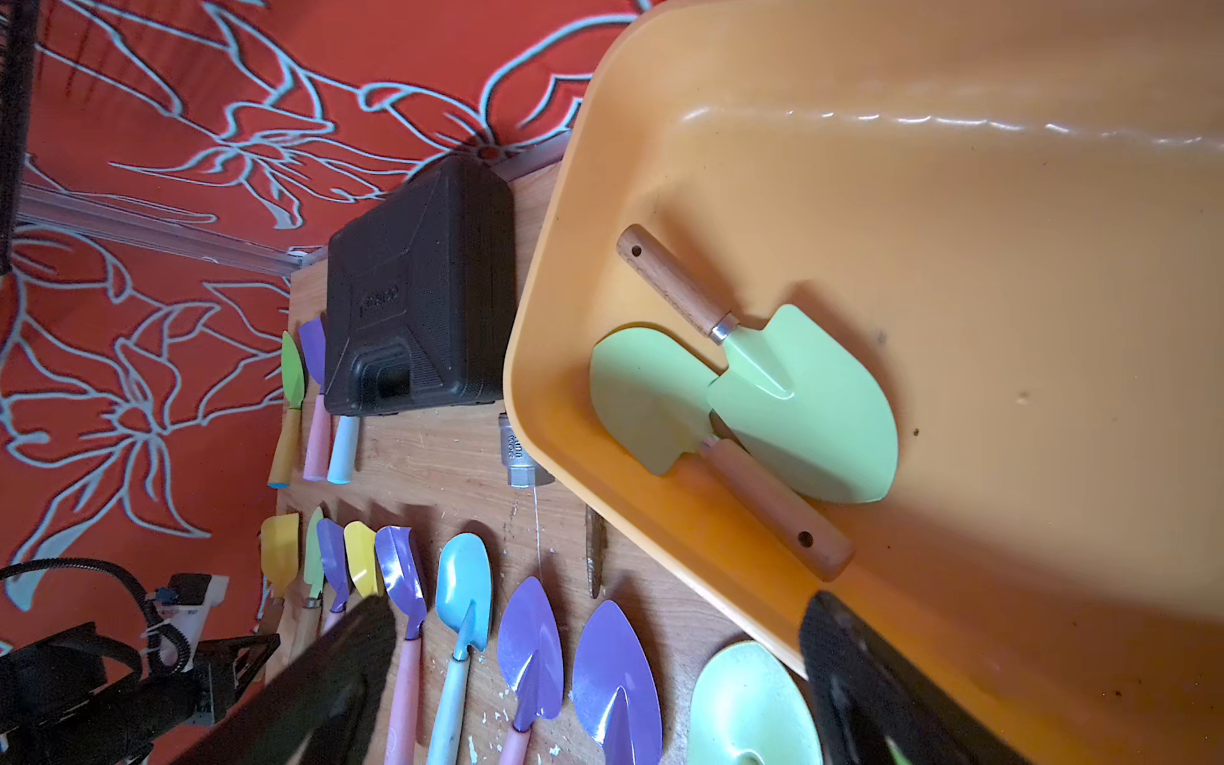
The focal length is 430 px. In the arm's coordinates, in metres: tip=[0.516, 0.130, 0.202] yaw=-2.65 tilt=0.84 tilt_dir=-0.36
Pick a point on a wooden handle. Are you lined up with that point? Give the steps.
Wooden handle: at (792, 519)
Where the gripper would land, going straight down: (778, 516)
Offset right in the picture ≈ 0.007 m
Offset up in the picture ≈ 0.000 m
Picture right, in the arm's axes = (cos(yaw), sin(yaw)) = (cos(-2.65), sin(-2.65)) = (-0.882, -0.472)
Picture up, in the arm's axes = (-sin(yaw), cos(yaw)) = (0.472, -0.882)
Move = offset right × picture right + offset up × picture up = 0.007 × (-0.882, -0.472) + 0.000 × (0.472, -0.882) = (-0.006, -0.003) m
Target = tip + move = (0.516, 0.130) + (-0.006, -0.003) = (0.510, 0.127) m
Length of the move = √((-0.006)² + (-0.003)²) = 0.007 m
Lined up (within 0.02 m)? 0.007 < 0.02, so yes
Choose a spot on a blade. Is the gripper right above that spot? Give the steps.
Blade: at (652, 380)
Where the gripper would land, going straight down: (778, 516)
Offset right in the picture ≈ -0.082 m
Offset up in the picture ≈ 0.070 m
Picture right, in the arm's axes = (cos(yaw), sin(yaw)) = (cos(-2.65), sin(-2.65)) = (-0.882, -0.472)
Picture up, in the arm's axes = (-sin(yaw), cos(yaw)) = (0.472, -0.882)
Move = offset right × picture right + offset up × picture up = -0.082 × (-0.882, -0.472) + 0.070 × (0.472, -0.882) = (0.105, -0.023) m
Target = tip + move = (0.516, 0.130) + (0.105, -0.023) = (0.621, 0.107) m
Length of the move = √(0.105² + (-0.023)²) = 0.107 m
Lined up (within 0.02 m)? 0.107 ≥ 0.02, so no
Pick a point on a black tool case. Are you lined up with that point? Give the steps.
Black tool case: at (418, 322)
Where the gripper would land, going straight down: (778, 516)
Offset right in the picture ≈ -0.267 m
Offset up in the picture ≈ 0.122 m
Picture right, in the arm's axes = (cos(yaw), sin(yaw)) = (cos(-2.65), sin(-2.65)) = (-0.882, -0.472)
Picture up, in the arm's axes = (-sin(yaw), cos(yaw)) = (0.472, -0.882)
Move = offset right × picture right + offset up × picture up = -0.267 × (-0.882, -0.472) + 0.122 × (0.472, -0.882) = (0.293, 0.018) m
Target = tip + move = (0.516, 0.130) + (0.293, 0.018) = (0.809, 0.148) m
Length of the move = √(0.293² + 0.018²) = 0.294 m
Lined up (within 0.02 m)? 0.294 ≥ 0.02, so no
